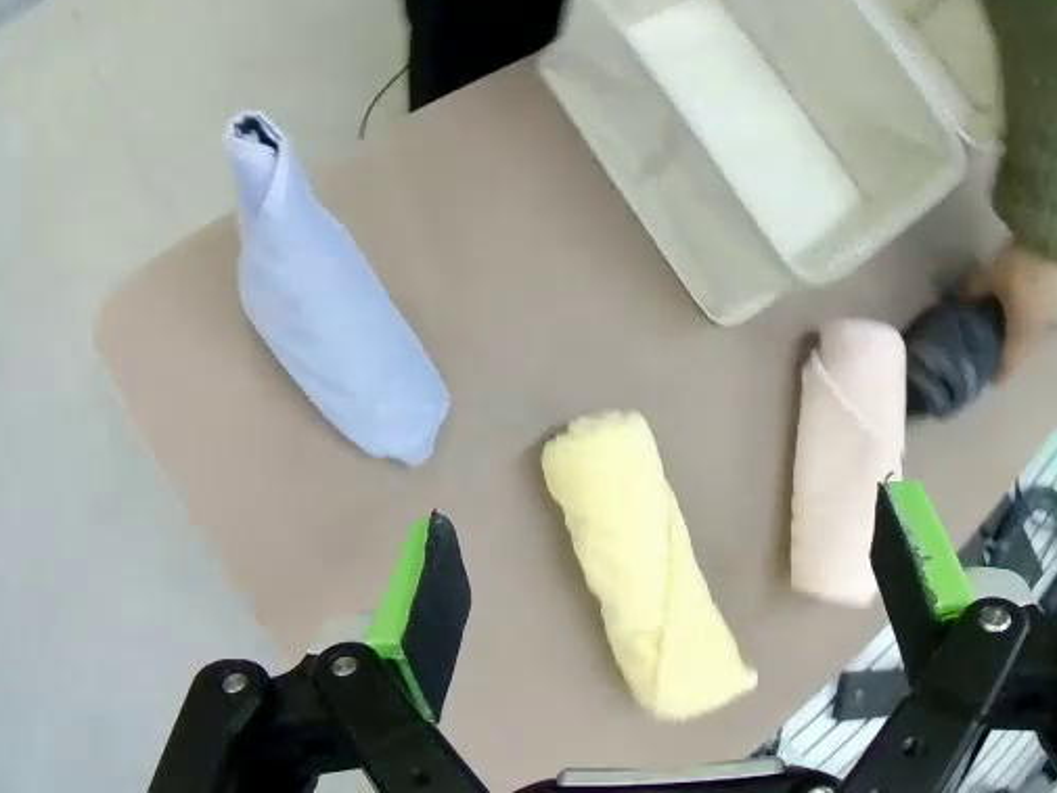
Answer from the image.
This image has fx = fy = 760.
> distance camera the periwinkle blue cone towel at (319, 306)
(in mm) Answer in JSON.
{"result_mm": 430}
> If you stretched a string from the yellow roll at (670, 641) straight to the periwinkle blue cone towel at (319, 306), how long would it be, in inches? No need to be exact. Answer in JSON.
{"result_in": 13}
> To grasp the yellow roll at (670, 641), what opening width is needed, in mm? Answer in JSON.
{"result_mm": 77}
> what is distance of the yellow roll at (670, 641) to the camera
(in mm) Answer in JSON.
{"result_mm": 495}
